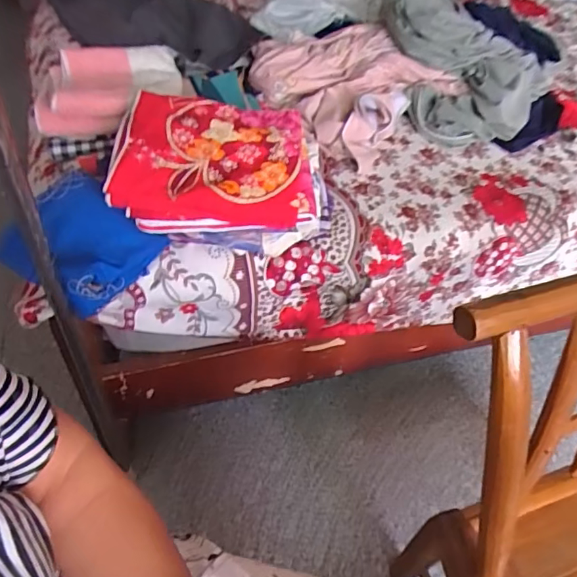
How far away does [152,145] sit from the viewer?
0.57 m

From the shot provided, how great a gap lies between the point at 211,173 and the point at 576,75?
34.16 inches

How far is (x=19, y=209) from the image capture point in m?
0.46

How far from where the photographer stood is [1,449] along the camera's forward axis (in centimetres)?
28.6

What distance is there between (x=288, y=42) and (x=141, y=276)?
49.1 cm

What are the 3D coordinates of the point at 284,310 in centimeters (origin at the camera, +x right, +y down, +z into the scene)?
(-0.6, 3.1, 69.4)

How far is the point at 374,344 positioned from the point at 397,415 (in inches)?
9.86

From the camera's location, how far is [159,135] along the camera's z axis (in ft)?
1.90

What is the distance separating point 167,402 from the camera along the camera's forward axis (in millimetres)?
796

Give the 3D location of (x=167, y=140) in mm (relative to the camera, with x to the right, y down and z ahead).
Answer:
(-142, -172, 581)

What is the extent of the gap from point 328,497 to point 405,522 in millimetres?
143

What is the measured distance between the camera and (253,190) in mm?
566

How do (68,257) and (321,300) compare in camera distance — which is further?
(321,300)

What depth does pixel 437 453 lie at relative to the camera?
0.98m

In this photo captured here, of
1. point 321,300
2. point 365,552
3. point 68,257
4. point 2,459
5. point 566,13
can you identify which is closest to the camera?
point 2,459

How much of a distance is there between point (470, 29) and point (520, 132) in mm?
184

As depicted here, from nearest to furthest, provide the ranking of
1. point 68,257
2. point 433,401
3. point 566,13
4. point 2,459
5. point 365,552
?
point 2,459 < point 68,257 < point 365,552 < point 433,401 < point 566,13

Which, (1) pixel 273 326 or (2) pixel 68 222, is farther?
(1) pixel 273 326

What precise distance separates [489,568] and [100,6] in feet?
3.33

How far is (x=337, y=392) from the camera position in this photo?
3.391ft

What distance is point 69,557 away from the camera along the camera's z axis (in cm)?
33.9

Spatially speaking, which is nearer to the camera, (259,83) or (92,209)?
(92,209)

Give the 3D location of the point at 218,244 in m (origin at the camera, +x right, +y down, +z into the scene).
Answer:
(-0.087, -0.055, 0.620)
